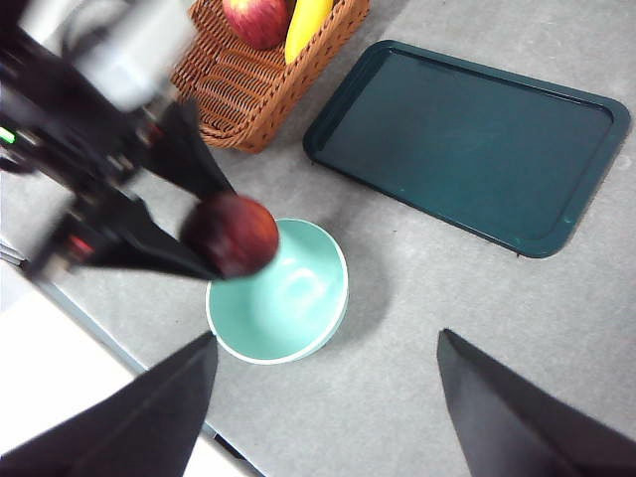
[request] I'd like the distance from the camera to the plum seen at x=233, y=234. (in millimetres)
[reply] 262 mm
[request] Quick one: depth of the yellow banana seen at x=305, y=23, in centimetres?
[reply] 47.0 cm
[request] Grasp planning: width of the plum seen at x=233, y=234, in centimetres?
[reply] 5.4 cm
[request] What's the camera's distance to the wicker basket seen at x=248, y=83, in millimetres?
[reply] 526 mm
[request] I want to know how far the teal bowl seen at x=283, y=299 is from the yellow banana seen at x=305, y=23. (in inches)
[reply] 11.3 in
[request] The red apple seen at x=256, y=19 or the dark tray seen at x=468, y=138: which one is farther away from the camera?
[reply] the red apple
